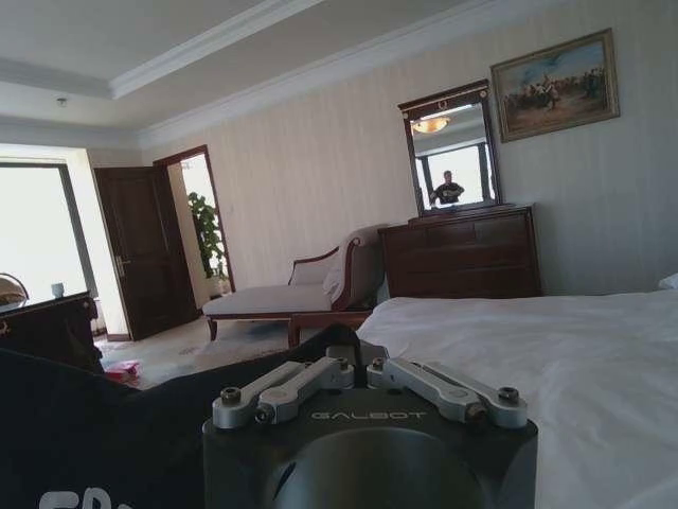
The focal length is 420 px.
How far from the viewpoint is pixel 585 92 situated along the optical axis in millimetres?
2979

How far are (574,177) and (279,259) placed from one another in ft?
9.445

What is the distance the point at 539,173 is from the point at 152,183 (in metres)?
4.262

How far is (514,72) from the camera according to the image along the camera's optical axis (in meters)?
3.165

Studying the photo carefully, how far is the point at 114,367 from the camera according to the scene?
3451 mm

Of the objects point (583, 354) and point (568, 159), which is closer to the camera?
point (583, 354)

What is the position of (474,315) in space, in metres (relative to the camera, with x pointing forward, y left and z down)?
(1.441, -0.487, 0.201)

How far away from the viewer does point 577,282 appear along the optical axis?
322.2 cm

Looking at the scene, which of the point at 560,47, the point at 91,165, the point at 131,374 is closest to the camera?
the point at 560,47

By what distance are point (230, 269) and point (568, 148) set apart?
359.0 cm

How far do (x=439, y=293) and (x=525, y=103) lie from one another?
1607 millimetres

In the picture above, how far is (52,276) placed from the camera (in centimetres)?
489.4

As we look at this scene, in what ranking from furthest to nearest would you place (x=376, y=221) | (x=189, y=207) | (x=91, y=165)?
1. (x=189, y=207)
2. (x=91, y=165)
3. (x=376, y=221)

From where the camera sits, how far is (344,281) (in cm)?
334.2

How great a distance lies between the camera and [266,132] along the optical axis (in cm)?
433.3

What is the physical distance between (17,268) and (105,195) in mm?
1272

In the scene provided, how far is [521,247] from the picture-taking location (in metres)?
2.923

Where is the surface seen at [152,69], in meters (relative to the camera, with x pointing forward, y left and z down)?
(3.541, 1.567, -1.620)

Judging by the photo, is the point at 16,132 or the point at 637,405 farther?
the point at 16,132

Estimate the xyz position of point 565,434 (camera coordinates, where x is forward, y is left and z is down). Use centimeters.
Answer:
(71.1, -40.0, 30.6)

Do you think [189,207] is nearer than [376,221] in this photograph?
No

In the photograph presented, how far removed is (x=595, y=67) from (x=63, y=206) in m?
5.693

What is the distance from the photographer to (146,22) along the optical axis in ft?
9.426
